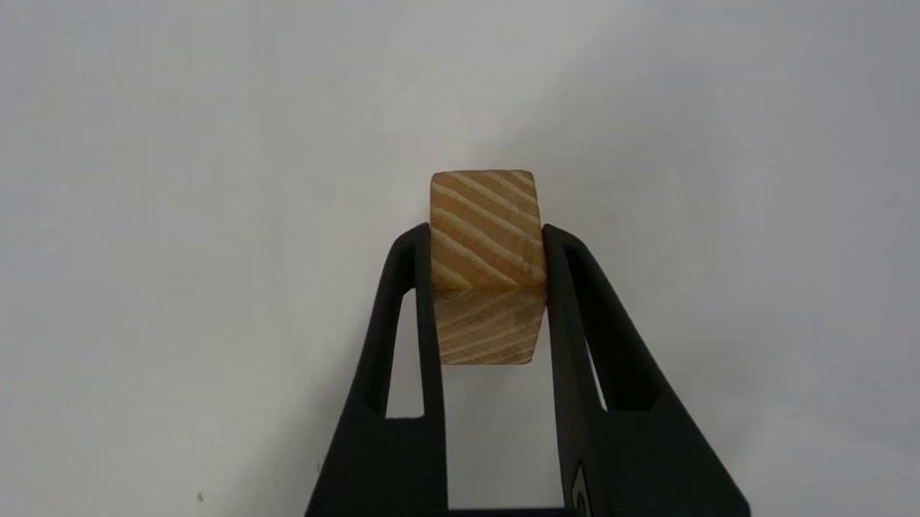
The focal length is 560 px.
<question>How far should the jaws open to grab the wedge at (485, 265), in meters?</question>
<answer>0.024m, roughly.</answer>
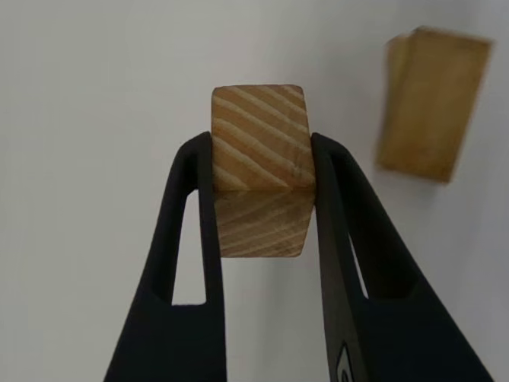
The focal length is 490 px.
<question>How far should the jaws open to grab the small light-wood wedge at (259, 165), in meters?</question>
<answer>0.024m, roughly.</answer>
